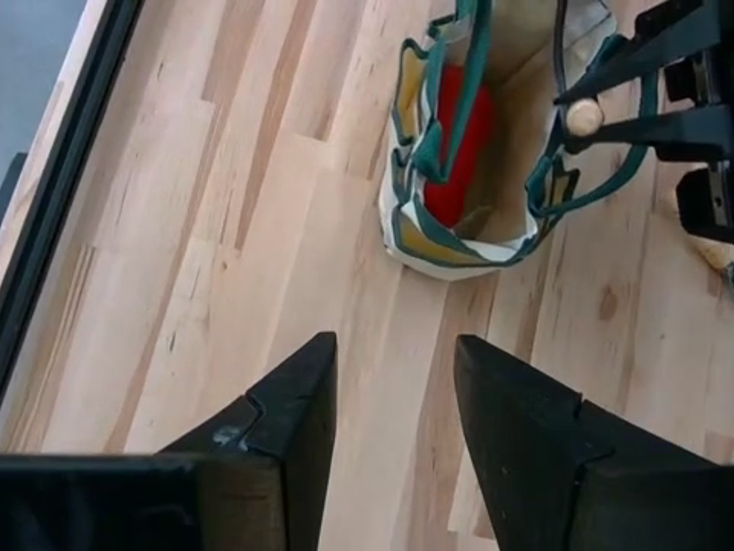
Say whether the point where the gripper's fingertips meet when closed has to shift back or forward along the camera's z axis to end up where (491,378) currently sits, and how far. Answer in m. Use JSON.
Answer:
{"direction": "back", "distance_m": 0.025}

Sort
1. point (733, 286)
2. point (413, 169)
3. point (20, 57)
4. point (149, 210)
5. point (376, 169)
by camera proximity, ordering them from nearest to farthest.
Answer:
point (413, 169) → point (149, 210) → point (376, 169) → point (733, 286) → point (20, 57)

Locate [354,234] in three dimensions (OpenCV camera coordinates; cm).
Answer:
(-1.2, -3.5, 43.1)

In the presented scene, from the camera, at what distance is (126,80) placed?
16.34 inches

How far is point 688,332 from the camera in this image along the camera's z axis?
0.475 meters

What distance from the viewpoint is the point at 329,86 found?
1.466 feet

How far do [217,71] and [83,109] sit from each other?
0.114 m

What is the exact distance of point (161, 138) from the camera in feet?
1.355

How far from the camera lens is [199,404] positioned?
38.8cm

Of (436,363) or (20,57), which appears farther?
(20,57)

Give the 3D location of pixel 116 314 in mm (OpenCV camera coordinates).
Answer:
(-198, 31, 387)

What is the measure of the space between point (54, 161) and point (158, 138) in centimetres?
8.1

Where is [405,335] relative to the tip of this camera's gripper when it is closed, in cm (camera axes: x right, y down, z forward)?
(2.5, 3.2, 31.6)

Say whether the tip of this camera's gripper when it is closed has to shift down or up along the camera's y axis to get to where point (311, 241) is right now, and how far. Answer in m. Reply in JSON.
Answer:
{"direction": "up", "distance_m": 0.049}

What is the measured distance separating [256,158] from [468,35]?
0.199m

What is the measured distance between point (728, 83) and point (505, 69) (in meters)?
0.185

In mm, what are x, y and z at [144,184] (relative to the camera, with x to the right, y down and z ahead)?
(-184, -75, 405)

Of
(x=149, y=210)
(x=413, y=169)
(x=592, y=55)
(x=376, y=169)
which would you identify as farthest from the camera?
(x=376, y=169)

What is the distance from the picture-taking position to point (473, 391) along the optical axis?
0.094 meters

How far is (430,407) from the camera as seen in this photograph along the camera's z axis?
0.421 metres

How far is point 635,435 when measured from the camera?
6.5 cm

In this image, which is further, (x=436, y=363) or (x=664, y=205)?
(x=664, y=205)

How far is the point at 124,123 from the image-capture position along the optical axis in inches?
16.12

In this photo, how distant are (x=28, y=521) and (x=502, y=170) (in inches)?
17.08

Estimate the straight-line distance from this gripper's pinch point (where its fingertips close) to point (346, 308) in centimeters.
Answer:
31.2

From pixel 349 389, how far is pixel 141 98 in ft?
0.990
